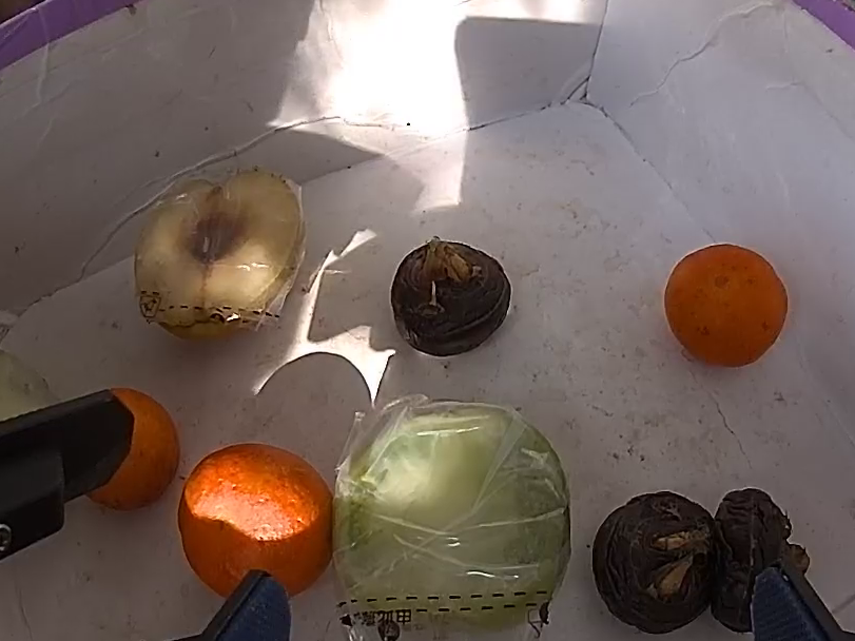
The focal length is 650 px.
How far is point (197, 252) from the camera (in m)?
0.193
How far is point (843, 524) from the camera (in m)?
0.206
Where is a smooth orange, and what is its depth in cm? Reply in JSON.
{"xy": [727, 302], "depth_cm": 20.1}
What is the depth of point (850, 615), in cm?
18.3
